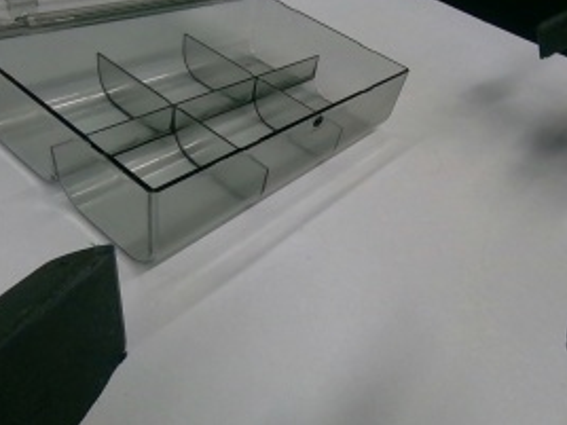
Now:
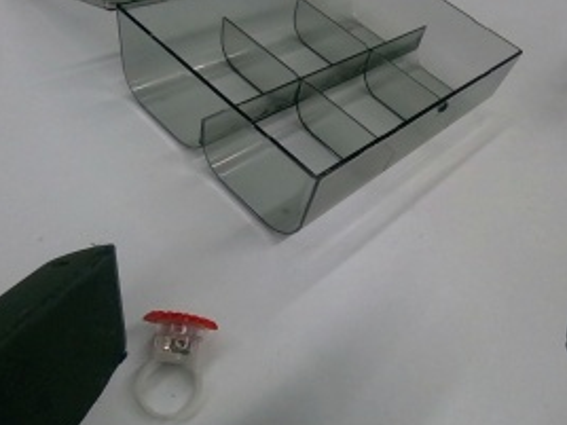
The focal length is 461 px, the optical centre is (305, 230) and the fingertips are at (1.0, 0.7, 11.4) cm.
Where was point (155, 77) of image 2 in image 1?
[17, 113]
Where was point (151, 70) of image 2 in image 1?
[7, 105]
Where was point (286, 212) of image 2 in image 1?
[144, 239]
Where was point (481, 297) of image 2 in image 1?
[372, 316]
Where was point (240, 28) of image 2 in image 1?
[113, 62]
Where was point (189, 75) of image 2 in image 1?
[38, 104]
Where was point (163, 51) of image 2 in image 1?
[11, 83]
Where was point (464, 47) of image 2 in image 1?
[356, 72]
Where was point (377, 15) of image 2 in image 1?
[275, 51]
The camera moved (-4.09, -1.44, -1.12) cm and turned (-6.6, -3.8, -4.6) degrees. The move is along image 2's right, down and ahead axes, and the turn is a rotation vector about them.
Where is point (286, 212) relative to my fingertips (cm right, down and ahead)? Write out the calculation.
Same point in image 1: (144, 239)
Lens distortion: small
Corrected for the turn = (144, 239) rotated by (6.6, 3.8, 4.6) degrees = (179, 175)
Disparity in x = 179 - 286 = -107 px
Pixels from centre = 179 - 305 = -126 px
Depth = (focal length * move right - pixels from centre * move ahead) / disparity = (461 * (-4.09) - (-126) * (-1.12)) / (-107) = (-1885.49 - 141.12) / (-107) = -2026.61 / (-107) = 18.9 cm
Right of the camera = (x - centre x) * depth / focal length = (286 - 305) * 18.9 / 461 = -0.8 cm
Down from the camera = (y - centre y) * depth / focal length = (212 - 230) * 18.9 / 461 = -0.7 cm
From the fingertips = (right, down, depth) - fingertips = (-0.8, -0.7, 18.9) - (1.0, 0.7, 11.4) = (-1.8, -1.4, 7.5) cm
Would closing now pinch that exact spot? no
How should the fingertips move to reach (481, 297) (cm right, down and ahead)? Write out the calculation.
Same point in image 1: (372, 316)
Lens distortion: small
Corrected for the turn = (372, 316) rotated by (6.6, 3.8, 4.6) degrees = (397, 269)
Disparity in x = 397 - 481 = -84 px
Pixels from centre = 397 - 305 = 92 px
Depth = (focal length * move right - pixels from centre * move ahead) / disparity = (461 * (-4.09) - 92 * (-1.12)) / (-84) = (-1885.49 - (-103.04)) / (-84) = -1782.45 / (-84) = 21.2 cm
Right of the camera = (x - centre x) * depth / focal length = (481 - 305) * 21.2 / 461 = 8.1 cm
Down from the camera = (y - centre y) * depth / focal length = (297 - 230) * 21.2 / 461 = 3.1 cm
From the fingertips = (right, down, depth) - fingertips = (8.1, 3.1, 21.2) - (1.0, 0.7, 11.4) = (7.1, 2.4, 9.8) cm
Would closing now pinch that exact spot? no
